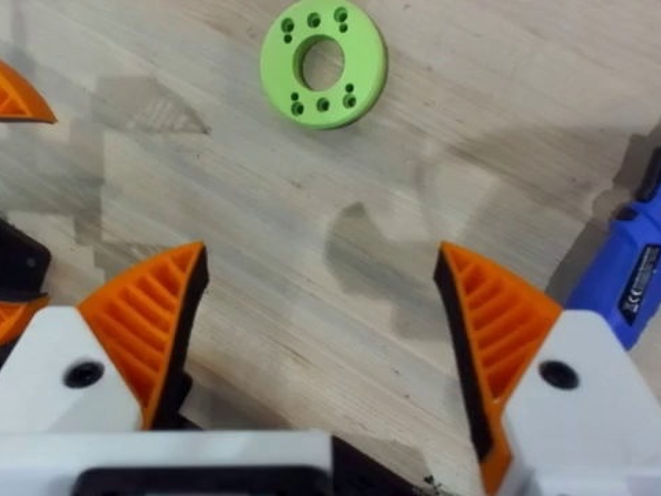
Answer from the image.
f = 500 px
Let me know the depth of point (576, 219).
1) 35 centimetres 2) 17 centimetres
1
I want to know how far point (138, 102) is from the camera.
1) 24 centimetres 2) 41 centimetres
2
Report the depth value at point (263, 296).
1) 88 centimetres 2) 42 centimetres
2
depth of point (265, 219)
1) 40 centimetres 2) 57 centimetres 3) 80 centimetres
1
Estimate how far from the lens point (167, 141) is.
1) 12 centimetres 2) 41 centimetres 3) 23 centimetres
2
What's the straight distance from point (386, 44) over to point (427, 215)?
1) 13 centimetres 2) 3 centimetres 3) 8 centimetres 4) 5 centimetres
1
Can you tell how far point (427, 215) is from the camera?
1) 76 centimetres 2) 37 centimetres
2
